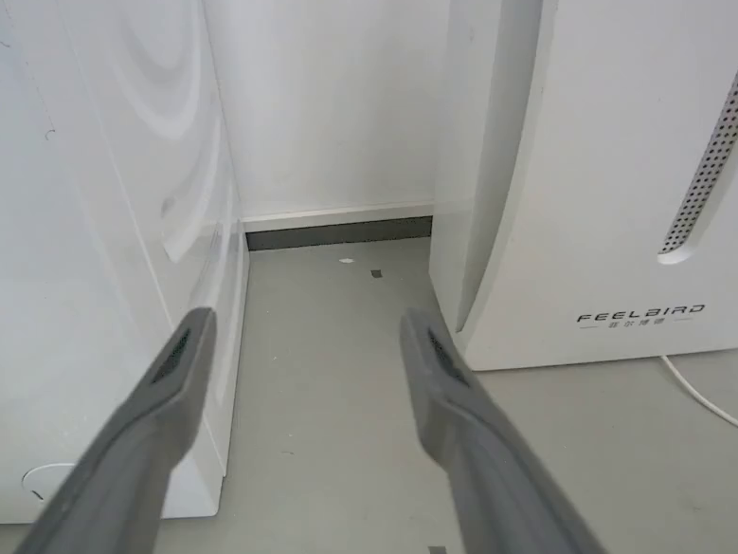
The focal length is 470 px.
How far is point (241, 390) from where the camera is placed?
604 millimetres

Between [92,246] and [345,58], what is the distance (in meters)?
0.536

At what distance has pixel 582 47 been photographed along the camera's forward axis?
0.369m

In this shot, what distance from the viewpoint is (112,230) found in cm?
25.5

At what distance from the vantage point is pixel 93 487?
6.0 centimetres

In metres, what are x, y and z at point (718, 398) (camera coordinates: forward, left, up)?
(0.603, -0.414, -0.146)

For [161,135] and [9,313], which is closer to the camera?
[9,313]

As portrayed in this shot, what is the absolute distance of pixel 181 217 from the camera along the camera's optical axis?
406 millimetres

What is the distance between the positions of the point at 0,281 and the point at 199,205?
25.2 cm

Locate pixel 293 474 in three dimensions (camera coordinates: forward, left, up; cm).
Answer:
(51.2, 8.6, -22.5)

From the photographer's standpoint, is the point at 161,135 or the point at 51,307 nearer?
the point at 51,307

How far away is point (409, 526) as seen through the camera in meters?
0.475

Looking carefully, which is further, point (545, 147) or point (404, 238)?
point (404, 238)

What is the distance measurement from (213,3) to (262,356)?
485 millimetres

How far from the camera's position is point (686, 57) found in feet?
1.254

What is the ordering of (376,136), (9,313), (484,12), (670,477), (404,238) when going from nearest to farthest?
(9,313) → (484,12) → (670,477) → (376,136) → (404,238)

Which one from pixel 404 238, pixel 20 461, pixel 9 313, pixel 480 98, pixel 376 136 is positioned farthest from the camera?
pixel 404 238

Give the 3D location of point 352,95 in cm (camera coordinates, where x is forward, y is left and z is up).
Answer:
(70.6, 2.7, 26.9)

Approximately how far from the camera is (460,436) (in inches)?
3.21

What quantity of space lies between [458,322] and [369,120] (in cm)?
34.0

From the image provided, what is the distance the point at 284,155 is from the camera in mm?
750

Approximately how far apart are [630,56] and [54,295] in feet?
1.430

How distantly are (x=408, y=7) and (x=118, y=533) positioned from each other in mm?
714
